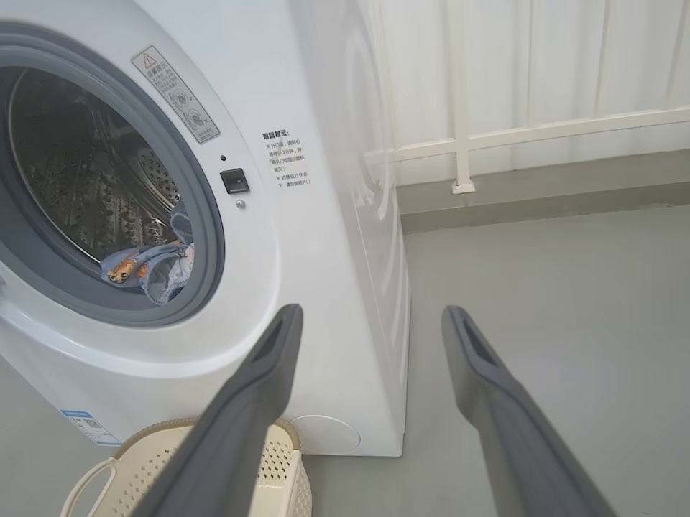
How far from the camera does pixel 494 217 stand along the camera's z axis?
3.651 feet

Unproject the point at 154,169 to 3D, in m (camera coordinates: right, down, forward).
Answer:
(-0.402, -0.188, 0.774)

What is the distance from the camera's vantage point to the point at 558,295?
2.545 ft

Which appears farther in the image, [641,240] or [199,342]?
[641,240]

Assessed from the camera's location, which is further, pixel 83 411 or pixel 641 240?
pixel 641 240

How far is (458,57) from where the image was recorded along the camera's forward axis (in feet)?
3.45

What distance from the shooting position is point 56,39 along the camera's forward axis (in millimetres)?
304

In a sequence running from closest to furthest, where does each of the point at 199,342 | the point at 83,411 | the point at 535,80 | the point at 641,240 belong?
the point at 199,342, the point at 83,411, the point at 641,240, the point at 535,80

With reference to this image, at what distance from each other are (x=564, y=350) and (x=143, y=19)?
76.5 centimetres

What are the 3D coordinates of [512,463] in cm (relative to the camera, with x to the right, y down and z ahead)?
(3.0, 3.7, 5.9)

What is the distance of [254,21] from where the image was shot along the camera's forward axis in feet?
0.84

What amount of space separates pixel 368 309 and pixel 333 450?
0.941ft

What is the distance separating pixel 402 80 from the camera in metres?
1.16

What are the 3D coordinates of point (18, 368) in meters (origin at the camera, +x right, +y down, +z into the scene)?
(-0.529, 0.177, 0.562)

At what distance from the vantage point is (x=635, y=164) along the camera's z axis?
1.10 metres

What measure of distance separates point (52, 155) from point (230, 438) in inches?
28.08

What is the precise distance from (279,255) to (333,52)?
196mm

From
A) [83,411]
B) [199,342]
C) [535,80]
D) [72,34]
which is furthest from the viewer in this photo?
[535,80]

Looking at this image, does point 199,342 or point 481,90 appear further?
point 481,90

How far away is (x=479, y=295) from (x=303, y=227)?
2.095 feet

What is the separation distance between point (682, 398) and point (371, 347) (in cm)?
52.8

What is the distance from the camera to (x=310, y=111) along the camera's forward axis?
0.28 metres

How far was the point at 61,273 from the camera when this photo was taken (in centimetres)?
48.4
